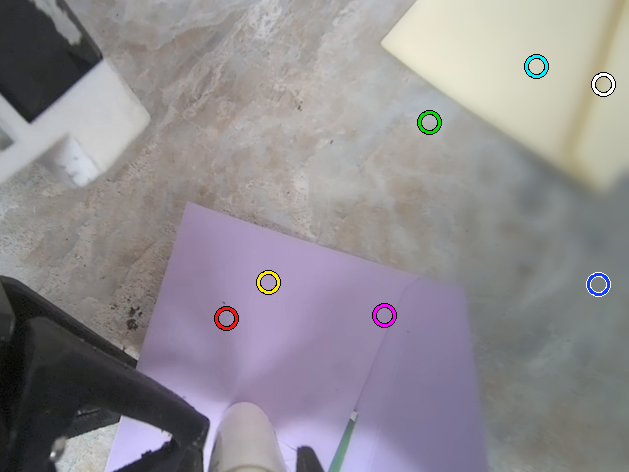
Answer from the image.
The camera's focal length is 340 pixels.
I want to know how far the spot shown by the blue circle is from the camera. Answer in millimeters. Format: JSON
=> {"result_mm": 163}
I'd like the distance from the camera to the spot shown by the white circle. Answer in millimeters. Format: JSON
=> {"result_mm": 177}
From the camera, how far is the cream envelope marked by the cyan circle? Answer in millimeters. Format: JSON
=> {"result_mm": 181}
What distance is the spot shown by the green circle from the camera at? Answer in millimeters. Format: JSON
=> {"result_mm": 179}
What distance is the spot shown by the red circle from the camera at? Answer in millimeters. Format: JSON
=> {"result_mm": 156}
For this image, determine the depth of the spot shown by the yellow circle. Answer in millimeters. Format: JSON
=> {"result_mm": 159}
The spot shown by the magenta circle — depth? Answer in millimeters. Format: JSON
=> {"result_mm": 158}
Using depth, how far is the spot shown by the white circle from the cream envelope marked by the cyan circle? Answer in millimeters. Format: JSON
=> {"result_mm": 25}
